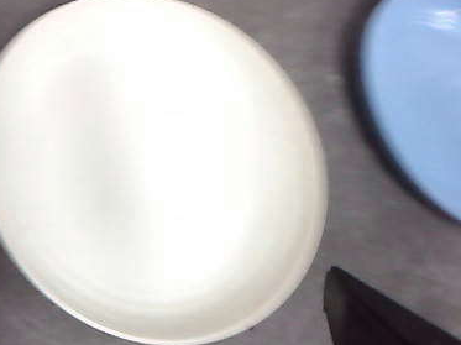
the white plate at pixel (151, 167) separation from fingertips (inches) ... 8.4
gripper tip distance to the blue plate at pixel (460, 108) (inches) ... 15.6
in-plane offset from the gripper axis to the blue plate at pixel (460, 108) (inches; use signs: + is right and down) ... (9.3, 2.0)
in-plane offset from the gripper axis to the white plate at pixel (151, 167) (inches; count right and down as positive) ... (-0.1, 2.2)
